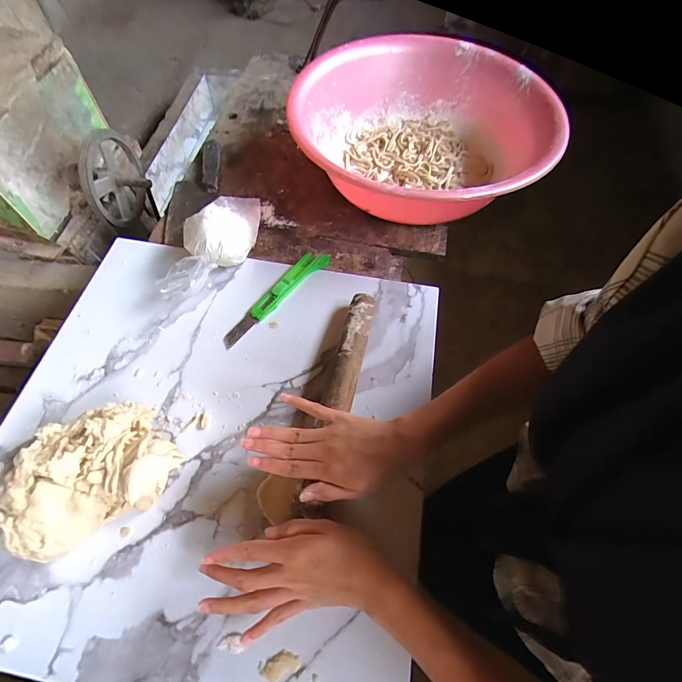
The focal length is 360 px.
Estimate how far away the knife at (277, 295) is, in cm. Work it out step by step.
Edge pixels: (223, 342), (328, 254)
Physical span across the view ≈ 19.3 cm
Span in the image = √((328 - 223)² + (342 - 254)²) = 137 px
Depth = focal length × physical span / span in the image = 360 × 19.3 / 137 = 50.7 cm
